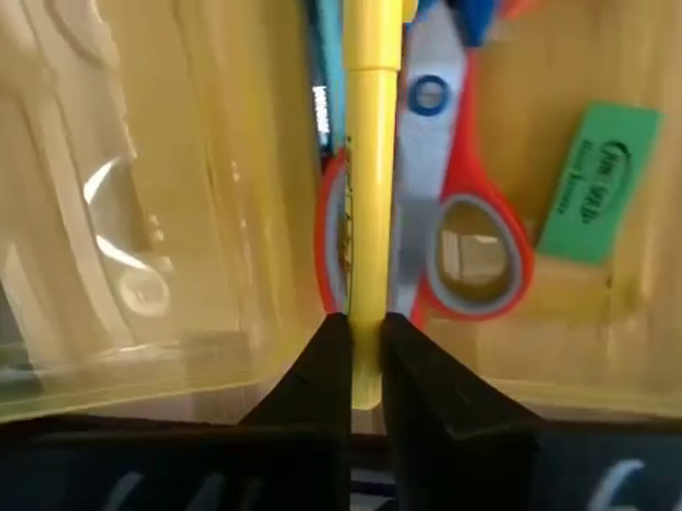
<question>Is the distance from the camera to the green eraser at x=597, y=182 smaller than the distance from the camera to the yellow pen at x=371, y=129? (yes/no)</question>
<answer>No.</answer>
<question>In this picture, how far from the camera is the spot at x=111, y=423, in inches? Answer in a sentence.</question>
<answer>The camera sees the spot at x=111, y=423 at a depth of 9.2 inches.</answer>
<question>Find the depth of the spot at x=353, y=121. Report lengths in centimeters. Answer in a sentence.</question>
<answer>The distance from the camera to the spot at x=353, y=121 is 8.9 centimeters.</answer>
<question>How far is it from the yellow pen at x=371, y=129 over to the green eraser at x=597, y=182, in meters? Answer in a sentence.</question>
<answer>The segment joining the yellow pen at x=371, y=129 and the green eraser at x=597, y=182 has a length of 0.082 meters.</answer>
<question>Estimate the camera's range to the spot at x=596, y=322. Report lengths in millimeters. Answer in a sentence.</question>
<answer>The depth of the spot at x=596, y=322 is 158 millimeters.</answer>
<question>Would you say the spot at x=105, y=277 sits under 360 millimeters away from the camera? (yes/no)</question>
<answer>Yes.</answer>
